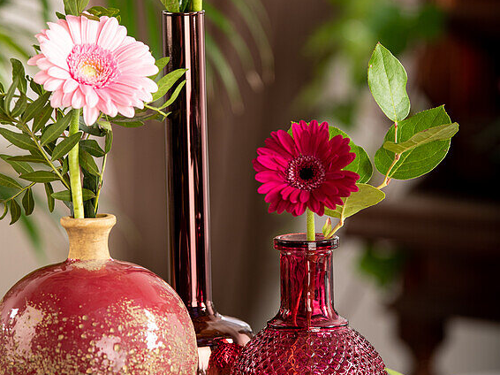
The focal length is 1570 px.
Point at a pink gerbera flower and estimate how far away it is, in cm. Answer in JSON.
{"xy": [94, 67], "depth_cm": 98.1}
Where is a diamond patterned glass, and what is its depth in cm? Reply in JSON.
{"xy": [309, 353], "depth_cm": 100.6}
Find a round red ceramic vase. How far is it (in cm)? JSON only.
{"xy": [87, 345], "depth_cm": 97.0}
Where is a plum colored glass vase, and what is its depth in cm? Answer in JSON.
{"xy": [198, 225], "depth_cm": 108.9}
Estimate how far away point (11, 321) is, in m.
0.996
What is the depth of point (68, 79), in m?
0.970
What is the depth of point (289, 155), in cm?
102.1
